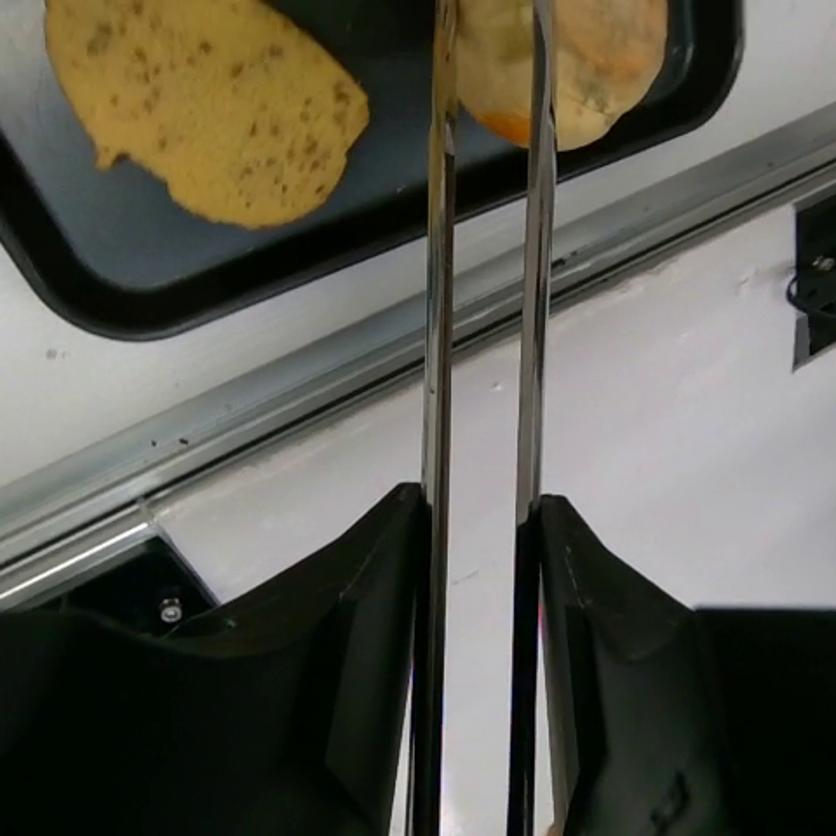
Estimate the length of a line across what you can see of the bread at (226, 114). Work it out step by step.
Physical span ≈ 10.3 cm
Endpoints: (75, 114), (368, 114)
Span in pixels = 368 − 75 = 293 px
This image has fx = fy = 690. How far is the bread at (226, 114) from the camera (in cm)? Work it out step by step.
Depth = focal length × physical span ÷ span in pixels = 690 × 10.3 ÷ 293 = 24.3 cm
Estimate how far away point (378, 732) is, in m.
0.093
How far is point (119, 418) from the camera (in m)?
0.309
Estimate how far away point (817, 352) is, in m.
0.496
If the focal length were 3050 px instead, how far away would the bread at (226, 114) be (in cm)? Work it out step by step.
Depth = focal length × physical span ÷ span in pixels = 3050 × 10.3 ÷ 293 = 107.2 cm
